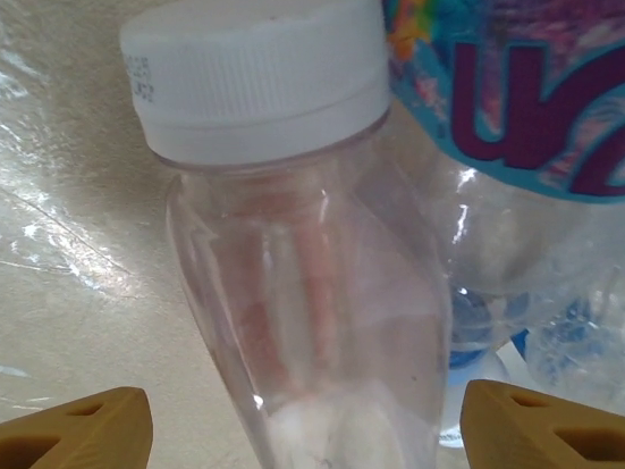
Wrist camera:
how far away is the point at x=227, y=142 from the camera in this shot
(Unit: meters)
Roughly 0.063 meters from the viewpoint.
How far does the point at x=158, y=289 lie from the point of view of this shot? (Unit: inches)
About 5.0 inches from the camera.
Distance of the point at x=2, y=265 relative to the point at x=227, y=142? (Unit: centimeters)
I get 8.3 centimeters.
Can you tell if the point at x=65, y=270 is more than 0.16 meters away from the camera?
nope
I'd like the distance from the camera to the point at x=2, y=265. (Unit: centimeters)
Its depth is about 10.9 centimeters.
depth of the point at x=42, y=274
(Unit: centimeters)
That's 11.3 centimeters.
